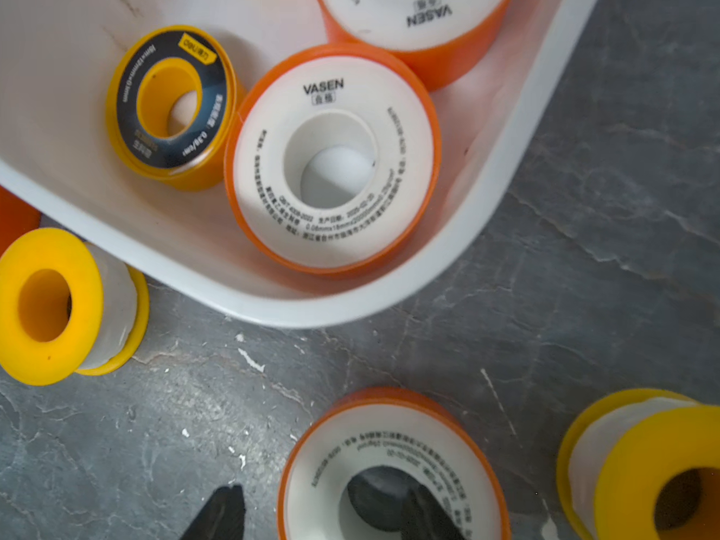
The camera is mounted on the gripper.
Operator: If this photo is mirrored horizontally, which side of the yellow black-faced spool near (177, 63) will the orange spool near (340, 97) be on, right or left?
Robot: Left
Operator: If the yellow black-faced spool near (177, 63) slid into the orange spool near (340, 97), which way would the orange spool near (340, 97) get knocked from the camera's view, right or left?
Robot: Right
